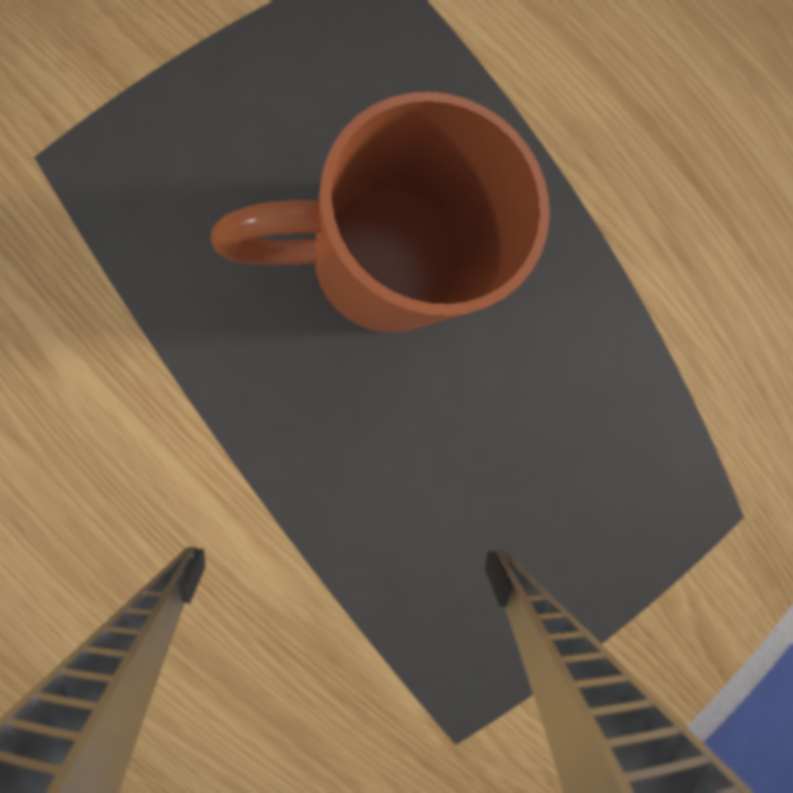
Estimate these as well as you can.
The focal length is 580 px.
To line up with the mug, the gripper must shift right.
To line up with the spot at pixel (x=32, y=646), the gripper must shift left.
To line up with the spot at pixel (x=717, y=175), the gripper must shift right.
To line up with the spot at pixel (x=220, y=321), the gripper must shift left.
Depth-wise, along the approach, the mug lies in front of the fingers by 5.2 inches.
